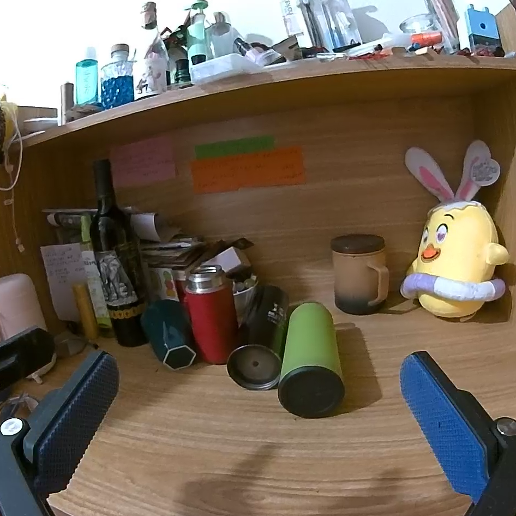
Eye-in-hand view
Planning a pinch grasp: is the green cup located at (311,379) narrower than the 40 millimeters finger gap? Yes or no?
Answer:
no
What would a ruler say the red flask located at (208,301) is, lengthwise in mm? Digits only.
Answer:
134
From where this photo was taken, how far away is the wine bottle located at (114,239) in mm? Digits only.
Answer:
473
